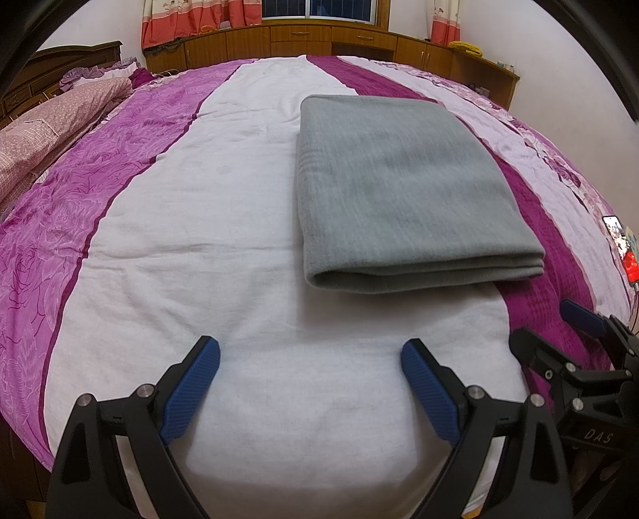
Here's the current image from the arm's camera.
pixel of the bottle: Not in view
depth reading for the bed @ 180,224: 142 millimetres
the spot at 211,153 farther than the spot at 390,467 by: 137 millimetres
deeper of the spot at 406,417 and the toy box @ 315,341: Not visible
